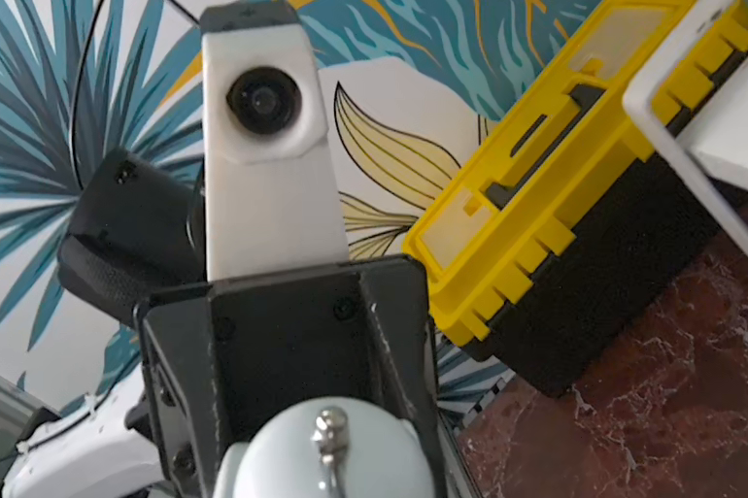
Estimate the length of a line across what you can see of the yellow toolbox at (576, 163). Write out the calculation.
True span ≈ 21.6 cm
Edge pixels: (512, 110), (690, 259)
Apparent span = √((690 - 512)² + (259 - 110)²) = 232 px
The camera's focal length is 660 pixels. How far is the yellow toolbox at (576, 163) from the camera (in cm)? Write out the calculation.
Depth = focal length × true span / apparent span = 660 × 21.6 / 232 = 61.4 cm
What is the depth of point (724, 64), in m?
0.531
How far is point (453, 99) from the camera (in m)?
0.691
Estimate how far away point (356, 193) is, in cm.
71.5
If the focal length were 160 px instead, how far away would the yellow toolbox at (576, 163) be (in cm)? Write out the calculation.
Depth = focal length × true span / apparent span = 160 × 21.6 / 232 = 14.9 cm
